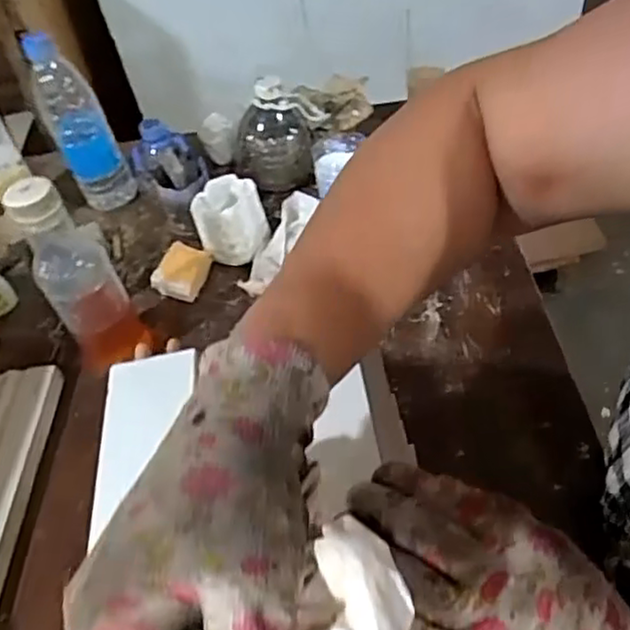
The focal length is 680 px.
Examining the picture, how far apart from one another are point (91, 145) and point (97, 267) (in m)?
0.25

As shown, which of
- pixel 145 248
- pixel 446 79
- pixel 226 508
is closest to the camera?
pixel 226 508

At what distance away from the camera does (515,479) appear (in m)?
0.55

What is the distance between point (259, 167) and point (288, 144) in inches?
1.71

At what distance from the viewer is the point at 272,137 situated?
84.6cm

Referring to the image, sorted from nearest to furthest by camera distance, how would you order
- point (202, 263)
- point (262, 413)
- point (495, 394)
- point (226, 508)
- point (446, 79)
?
point (226, 508) < point (262, 413) < point (446, 79) < point (495, 394) < point (202, 263)

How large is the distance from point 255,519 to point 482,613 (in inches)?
3.98

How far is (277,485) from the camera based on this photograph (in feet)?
0.69

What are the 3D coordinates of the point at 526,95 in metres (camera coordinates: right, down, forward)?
(0.099, -0.103, 0.316)

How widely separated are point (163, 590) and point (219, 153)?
764 mm

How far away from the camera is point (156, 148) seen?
2.793 ft

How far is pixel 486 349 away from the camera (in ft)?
2.10

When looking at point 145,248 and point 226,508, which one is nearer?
point 226,508

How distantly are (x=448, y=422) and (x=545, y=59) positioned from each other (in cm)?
34.5

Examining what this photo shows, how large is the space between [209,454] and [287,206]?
1.920 feet

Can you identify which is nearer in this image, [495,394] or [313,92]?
[495,394]

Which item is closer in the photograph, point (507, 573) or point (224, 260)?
point (507, 573)

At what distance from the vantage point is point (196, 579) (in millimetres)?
194

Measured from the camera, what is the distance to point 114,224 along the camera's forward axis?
0.86 m

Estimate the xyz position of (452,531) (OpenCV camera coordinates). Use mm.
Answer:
(54, 86, 260)

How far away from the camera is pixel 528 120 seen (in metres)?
0.31

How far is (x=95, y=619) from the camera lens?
0.19m

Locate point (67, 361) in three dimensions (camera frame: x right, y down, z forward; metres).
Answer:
(-0.256, 0.050, 0.738)
